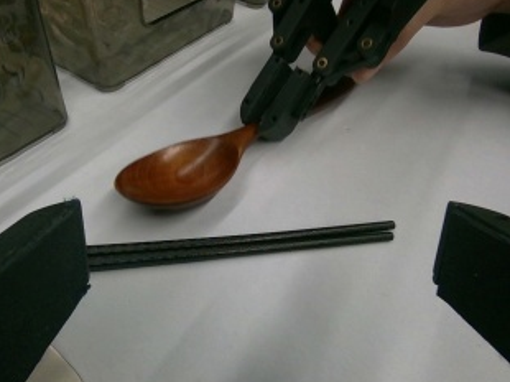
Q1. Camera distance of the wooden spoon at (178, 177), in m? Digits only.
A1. 0.167

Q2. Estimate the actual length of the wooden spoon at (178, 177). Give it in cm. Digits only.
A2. 6.0

